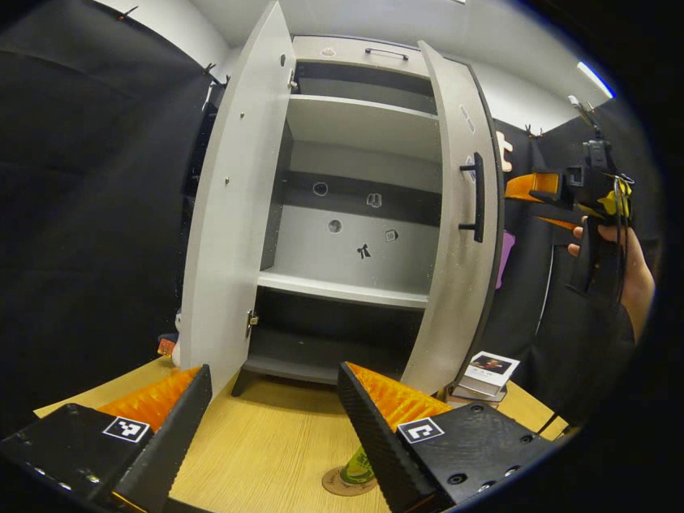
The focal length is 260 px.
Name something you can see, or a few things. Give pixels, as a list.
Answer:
- round brown coaster [342, 489]

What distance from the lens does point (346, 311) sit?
0.73 metres

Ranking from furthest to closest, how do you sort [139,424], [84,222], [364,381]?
[84,222]
[364,381]
[139,424]

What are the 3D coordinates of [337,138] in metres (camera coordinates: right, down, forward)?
(0.002, -0.363, 0.652)

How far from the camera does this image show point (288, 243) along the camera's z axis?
720 millimetres

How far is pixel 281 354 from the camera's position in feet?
1.75

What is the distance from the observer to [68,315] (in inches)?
17.23

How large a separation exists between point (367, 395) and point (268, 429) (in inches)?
17.85

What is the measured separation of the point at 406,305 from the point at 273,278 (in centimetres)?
25.8

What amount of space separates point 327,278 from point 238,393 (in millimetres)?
423

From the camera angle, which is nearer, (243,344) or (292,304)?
(243,344)

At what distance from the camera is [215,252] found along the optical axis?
0.23m

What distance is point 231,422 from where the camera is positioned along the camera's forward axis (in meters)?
0.39

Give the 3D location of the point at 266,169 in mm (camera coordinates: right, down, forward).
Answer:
(-114, -157, 381)

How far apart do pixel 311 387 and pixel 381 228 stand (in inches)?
20.70

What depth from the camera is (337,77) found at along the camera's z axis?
1.710 ft

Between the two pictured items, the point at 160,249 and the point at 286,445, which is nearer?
the point at 286,445

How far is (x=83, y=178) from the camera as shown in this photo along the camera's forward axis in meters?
0.44
